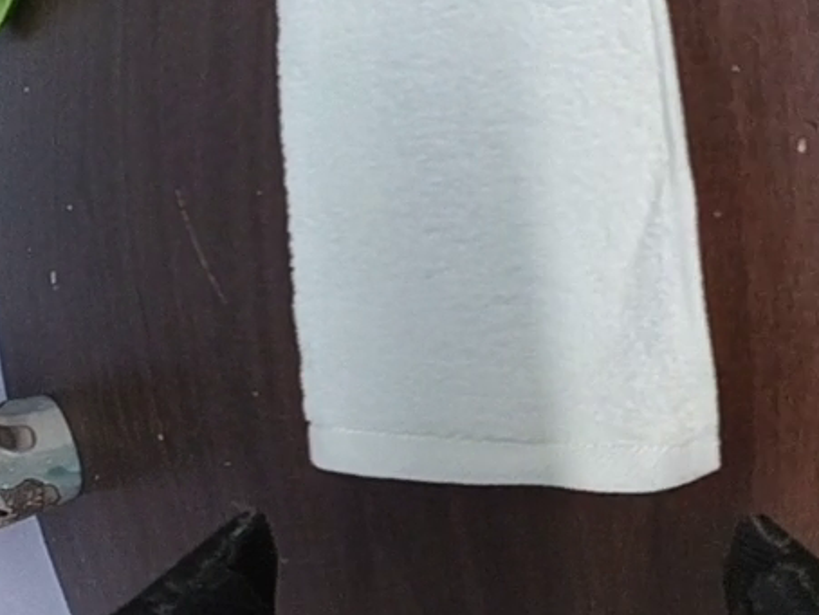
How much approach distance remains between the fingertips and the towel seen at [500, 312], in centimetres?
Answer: Close to 7.7 centimetres.
